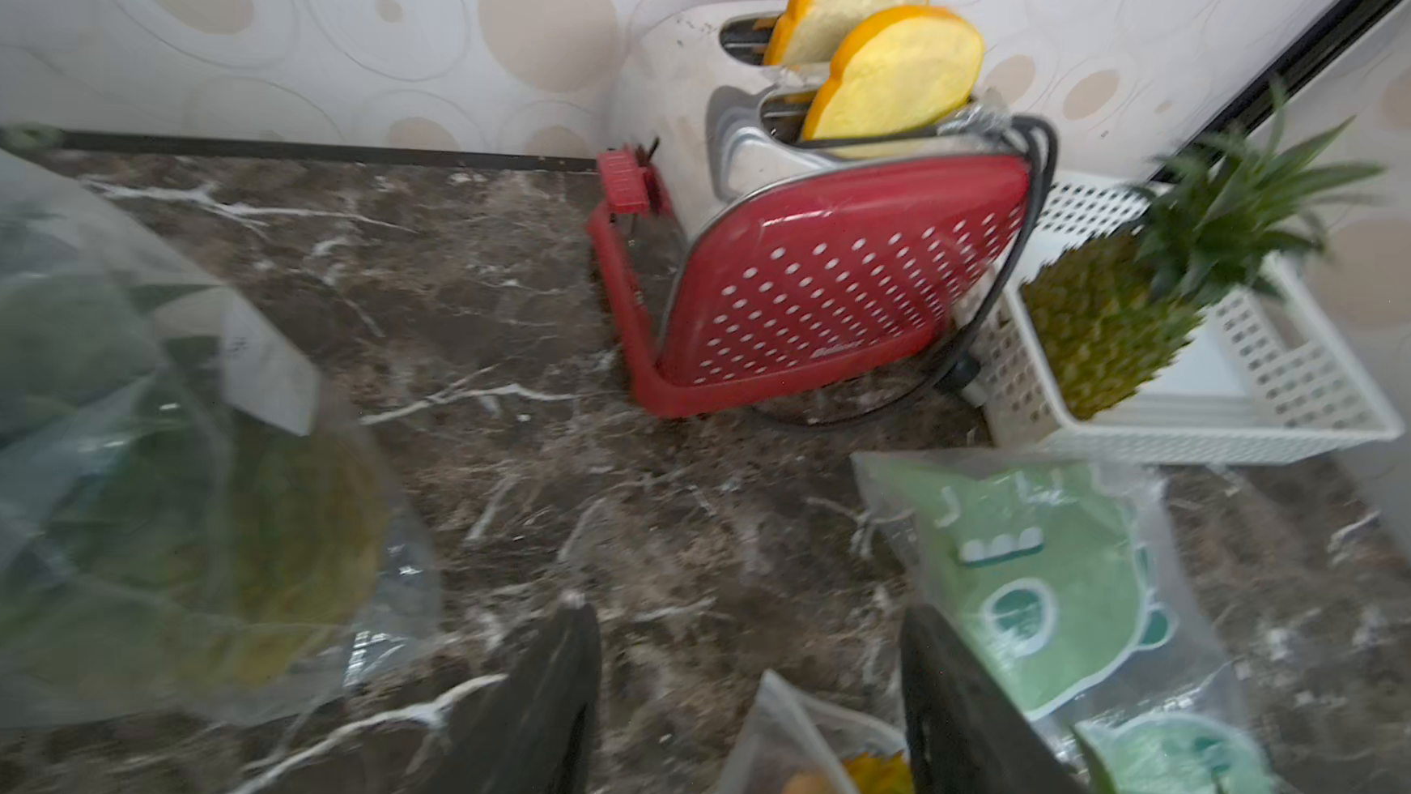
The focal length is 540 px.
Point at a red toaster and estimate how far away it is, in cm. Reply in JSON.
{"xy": [791, 258], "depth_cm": 27.9}
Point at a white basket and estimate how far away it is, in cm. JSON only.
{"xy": [1266, 393], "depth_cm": 52.7}
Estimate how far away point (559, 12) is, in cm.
42.3
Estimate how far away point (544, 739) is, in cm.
7.3
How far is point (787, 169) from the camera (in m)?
0.263
